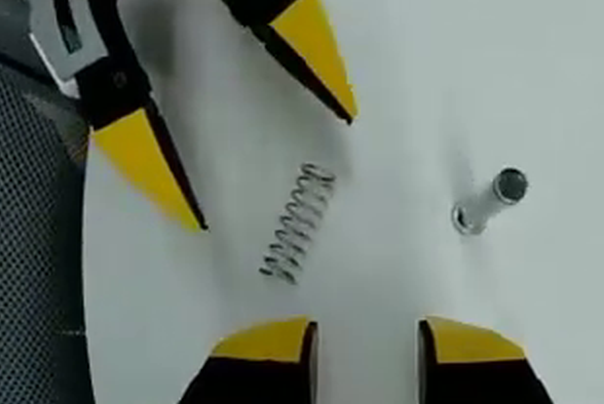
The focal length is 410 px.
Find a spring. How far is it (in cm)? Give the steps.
Position in the image: (301, 219)
Opposite edges: (277, 278), (321, 167)
Size in pixels = sqrt((321 - 277)**2 + (278 - 167)**2) = 119 px
Actual size ~ 5.3 cm
Depth = focal length * actual size / size in pixels = 410 * 5.3 / 119 = 18.3 cm
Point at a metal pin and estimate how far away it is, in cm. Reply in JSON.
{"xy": [507, 188], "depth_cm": 12.4}
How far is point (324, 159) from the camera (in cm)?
19.1
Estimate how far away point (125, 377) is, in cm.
15.2
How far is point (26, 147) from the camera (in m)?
0.175
